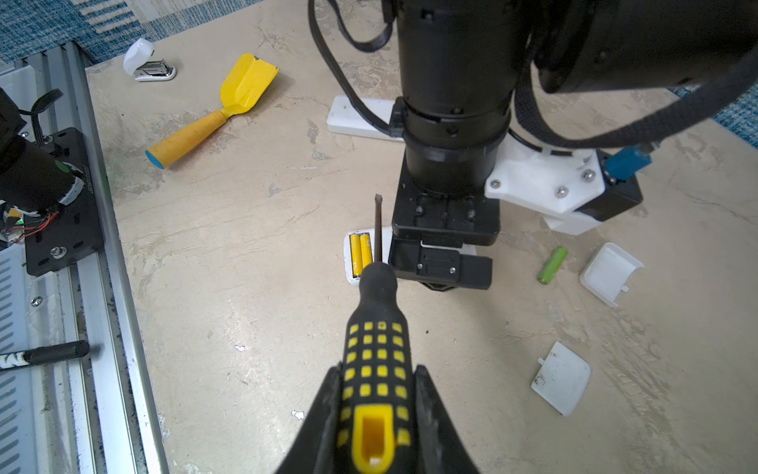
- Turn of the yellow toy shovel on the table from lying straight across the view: 59°
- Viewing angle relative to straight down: 24°
